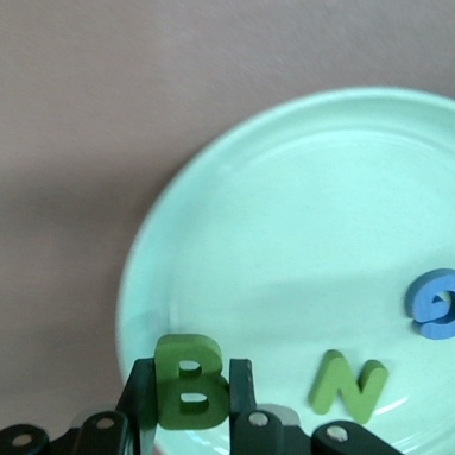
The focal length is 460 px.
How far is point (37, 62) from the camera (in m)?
0.188
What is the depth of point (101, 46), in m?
0.188
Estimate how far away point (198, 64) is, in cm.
19.0
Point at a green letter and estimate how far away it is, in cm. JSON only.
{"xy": [191, 393], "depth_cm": 15.4}
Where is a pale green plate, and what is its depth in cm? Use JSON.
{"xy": [284, 247], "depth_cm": 20.4}
